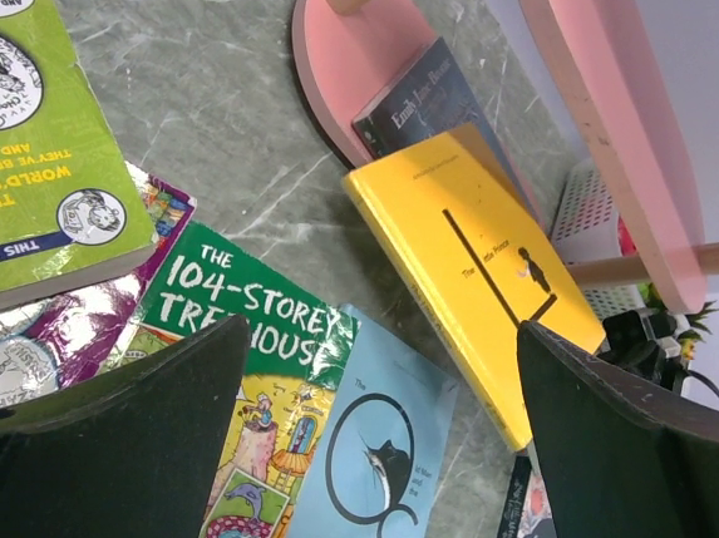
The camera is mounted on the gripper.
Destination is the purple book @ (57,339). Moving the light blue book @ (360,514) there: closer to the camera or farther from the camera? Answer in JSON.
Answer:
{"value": "closer"}
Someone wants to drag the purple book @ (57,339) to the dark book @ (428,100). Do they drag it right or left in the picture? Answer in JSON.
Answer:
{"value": "right"}
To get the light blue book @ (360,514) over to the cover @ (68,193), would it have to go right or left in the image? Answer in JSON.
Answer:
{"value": "left"}
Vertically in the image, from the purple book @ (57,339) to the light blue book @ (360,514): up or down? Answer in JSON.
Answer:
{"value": "down"}
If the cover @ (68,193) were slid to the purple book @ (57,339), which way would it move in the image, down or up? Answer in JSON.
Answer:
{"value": "down"}
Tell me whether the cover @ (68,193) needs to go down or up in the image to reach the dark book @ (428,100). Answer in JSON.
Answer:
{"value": "up"}
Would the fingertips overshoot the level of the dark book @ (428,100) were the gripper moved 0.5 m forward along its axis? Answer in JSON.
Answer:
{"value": true}
